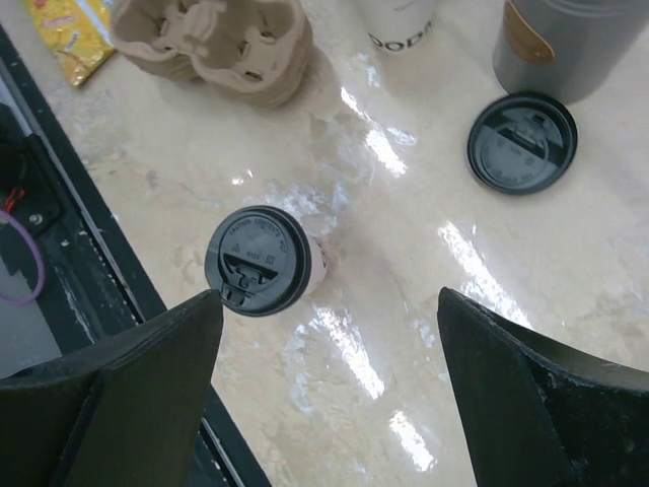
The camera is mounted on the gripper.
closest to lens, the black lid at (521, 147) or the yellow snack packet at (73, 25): black lid
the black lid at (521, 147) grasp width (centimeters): 9.1
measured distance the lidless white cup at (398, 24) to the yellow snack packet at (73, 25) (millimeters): 432
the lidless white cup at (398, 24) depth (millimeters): 352
